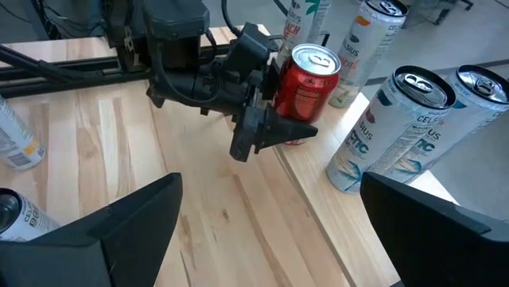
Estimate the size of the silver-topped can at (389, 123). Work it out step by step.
Actual size: about 15.9 cm
Endpoints: (331, 182), (437, 75)
Apparent size = sqrt((437 - 331)^2 + (182 - 75)^2) = 151 px
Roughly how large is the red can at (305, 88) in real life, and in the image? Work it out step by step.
Actual size: about 8.5 cm
Endpoints: (296, 119), (318, 45)
Apparent size = sqrt((318 - 296)^2 + (119 - 45)^2) = 77 px
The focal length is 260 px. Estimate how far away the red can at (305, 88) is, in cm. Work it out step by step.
Distance from the camera = focal length * actual size / apparent size = 260 * 8.5 / 77 = 28.7 cm
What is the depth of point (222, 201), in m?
0.45
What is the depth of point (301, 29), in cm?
38.2
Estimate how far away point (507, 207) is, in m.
1.57
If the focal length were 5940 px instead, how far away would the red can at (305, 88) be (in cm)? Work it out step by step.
Distance from the camera = focal length * actual size / apparent size = 5940 * 8.5 / 77 = 655.7 cm
